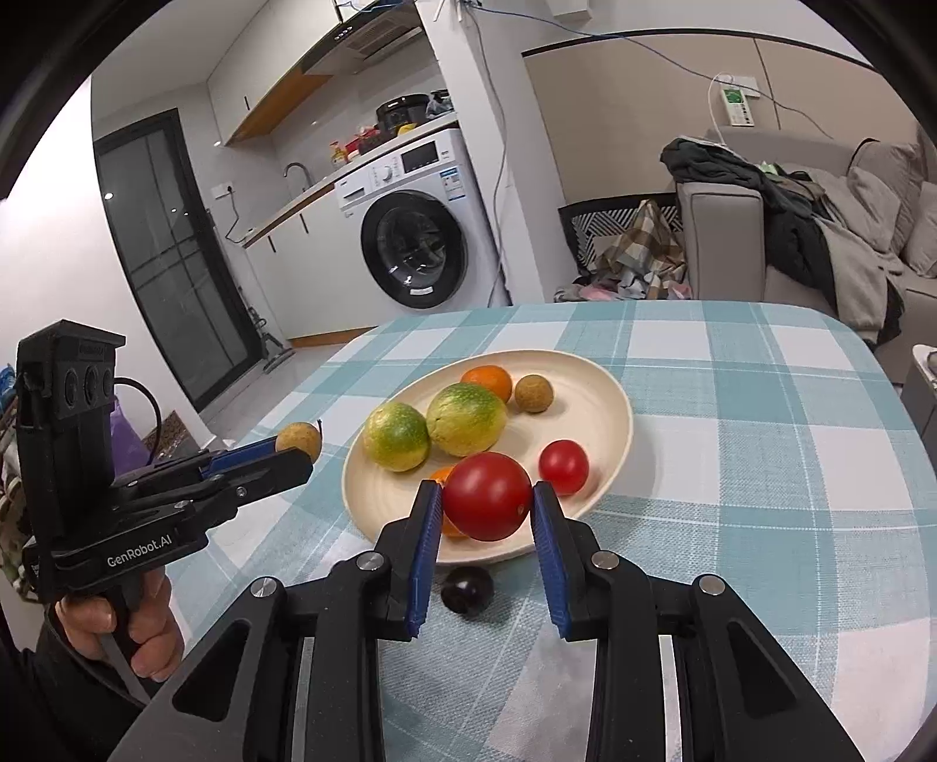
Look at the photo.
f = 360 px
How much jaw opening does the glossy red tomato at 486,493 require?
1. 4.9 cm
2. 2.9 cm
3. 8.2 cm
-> 2
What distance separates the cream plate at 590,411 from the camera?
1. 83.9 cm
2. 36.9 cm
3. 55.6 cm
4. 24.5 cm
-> 4
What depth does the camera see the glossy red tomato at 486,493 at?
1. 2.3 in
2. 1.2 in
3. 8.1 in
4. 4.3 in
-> 4
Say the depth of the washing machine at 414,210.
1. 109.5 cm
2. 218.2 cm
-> 1
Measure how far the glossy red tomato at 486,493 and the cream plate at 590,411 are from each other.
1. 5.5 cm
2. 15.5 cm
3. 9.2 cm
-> 2
